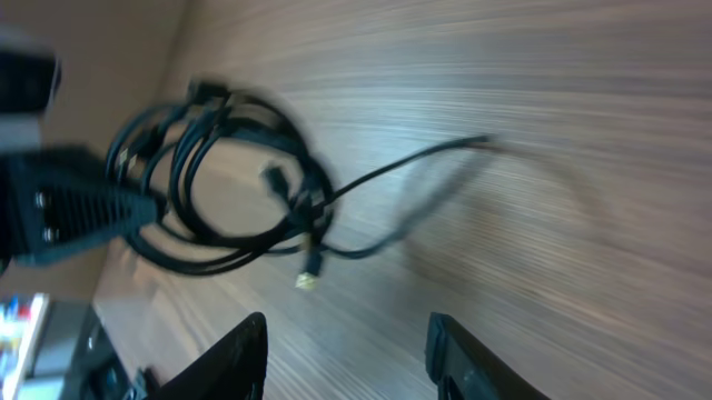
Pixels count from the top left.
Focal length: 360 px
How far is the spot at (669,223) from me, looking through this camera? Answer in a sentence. The range from the camera to the spot at (669,223) is 21.0 cm.
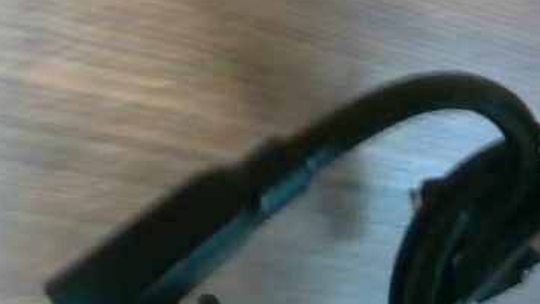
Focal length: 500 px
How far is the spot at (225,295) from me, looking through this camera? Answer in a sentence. The range from the camera to the spot at (225,295) is 17.6 cm.
